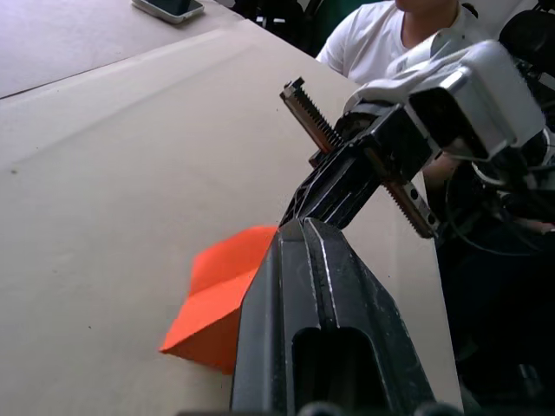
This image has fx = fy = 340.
**Depth reading at point <434, 67>?**
15.9cm.

**Tell me how far into the scene point <377, 331> sits, measured from the camera.**
6.0cm.

**Which is the far one, point <429, 45> or point <167, 179>?**
Point <167, 179>.

